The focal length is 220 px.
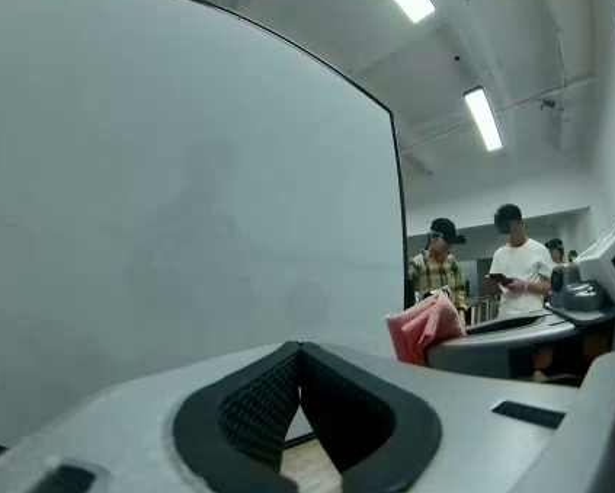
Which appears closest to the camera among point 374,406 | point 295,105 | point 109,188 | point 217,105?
point 374,406

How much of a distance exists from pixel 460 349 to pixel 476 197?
4.690 m

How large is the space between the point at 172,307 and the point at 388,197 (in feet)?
1.871

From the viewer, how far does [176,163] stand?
0.279m

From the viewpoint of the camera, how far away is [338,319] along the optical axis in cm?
43.0

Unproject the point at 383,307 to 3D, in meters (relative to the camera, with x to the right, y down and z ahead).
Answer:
(0.186, 0.151, 0.521)

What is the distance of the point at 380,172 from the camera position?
1.910ft

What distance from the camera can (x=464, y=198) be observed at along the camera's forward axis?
3.658m

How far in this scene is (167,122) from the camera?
0.272 m

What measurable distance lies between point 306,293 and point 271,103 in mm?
379

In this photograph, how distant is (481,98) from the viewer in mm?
1616

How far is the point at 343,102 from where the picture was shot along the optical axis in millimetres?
532

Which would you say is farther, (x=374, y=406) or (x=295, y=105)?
(x=295, y=105)

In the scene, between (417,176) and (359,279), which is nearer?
(359,279)

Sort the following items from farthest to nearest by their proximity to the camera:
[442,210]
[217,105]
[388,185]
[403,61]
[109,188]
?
[442,210]
[403,61]
[388,185]
[217,105]
[109,188]

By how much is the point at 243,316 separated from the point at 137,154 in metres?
0.285

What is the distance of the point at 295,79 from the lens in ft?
1.438

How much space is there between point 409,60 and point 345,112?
2.385 metres

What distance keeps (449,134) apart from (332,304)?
3.836 m

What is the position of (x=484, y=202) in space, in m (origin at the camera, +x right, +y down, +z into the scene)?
(3.295, -0.772, 3.423)

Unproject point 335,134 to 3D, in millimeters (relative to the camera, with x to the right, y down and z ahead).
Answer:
(68, -270, 491)

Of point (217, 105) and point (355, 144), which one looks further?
point (355, 144)

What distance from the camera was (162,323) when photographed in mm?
250
